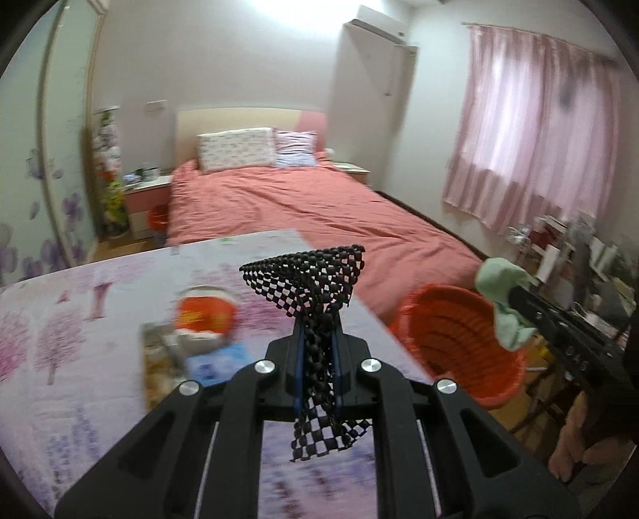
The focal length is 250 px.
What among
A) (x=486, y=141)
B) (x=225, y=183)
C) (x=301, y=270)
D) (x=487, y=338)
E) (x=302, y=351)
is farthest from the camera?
(x=486, y=141)

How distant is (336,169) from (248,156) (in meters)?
0.792

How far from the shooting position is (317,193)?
1575 millimetres

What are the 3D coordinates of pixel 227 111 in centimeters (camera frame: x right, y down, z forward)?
(-77.7, -128.1, 172.3)

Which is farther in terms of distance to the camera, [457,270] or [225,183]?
[225,183]

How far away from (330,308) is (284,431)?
0.180 meters

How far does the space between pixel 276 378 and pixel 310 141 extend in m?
2.418

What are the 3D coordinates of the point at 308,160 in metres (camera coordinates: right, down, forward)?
(-0.090, -0.921, 2.121)

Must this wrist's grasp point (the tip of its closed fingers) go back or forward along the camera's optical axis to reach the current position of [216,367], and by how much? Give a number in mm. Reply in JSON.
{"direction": "forward", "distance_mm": 94}

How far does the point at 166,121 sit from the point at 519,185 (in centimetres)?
314.7

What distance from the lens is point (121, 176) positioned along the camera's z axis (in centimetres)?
147.7

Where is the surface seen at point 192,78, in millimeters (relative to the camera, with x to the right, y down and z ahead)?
(-1064, -1538, 1434)

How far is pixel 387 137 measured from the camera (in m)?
2.772

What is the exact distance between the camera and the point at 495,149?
1.706 meters

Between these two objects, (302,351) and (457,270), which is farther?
(457,270)

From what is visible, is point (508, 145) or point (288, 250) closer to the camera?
point (288, 250)

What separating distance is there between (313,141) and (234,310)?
7.433 feet

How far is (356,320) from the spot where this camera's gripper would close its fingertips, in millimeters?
227

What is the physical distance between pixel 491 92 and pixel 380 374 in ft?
9.065

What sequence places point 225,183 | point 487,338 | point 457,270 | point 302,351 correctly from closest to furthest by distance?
point 302,351 < point 487,338 < point 457,270 < point 225,183

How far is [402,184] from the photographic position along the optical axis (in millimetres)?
2899

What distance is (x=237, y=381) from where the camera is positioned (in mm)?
68

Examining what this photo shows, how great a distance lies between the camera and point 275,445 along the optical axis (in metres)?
0.186

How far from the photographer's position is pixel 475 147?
189.2 centimetres

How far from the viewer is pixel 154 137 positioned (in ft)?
5.091

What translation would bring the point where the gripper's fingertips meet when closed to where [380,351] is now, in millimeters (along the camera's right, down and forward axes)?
(82, 86, 171)

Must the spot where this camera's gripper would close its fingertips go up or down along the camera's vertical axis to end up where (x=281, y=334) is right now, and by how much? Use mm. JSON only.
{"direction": "down", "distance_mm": 62}
